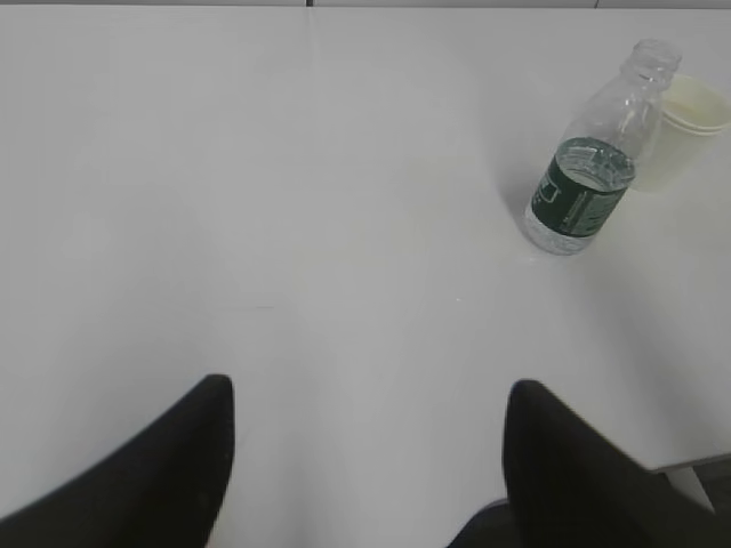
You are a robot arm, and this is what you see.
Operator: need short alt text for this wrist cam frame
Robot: Clear bottle and paper cups on a white table
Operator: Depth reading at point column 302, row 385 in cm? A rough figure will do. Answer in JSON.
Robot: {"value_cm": 37}
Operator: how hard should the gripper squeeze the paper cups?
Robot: very lightly, they crush easily
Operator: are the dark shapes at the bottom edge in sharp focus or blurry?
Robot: blurry, out of focus
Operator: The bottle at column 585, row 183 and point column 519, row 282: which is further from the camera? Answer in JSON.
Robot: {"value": "point column 519, row 282"}
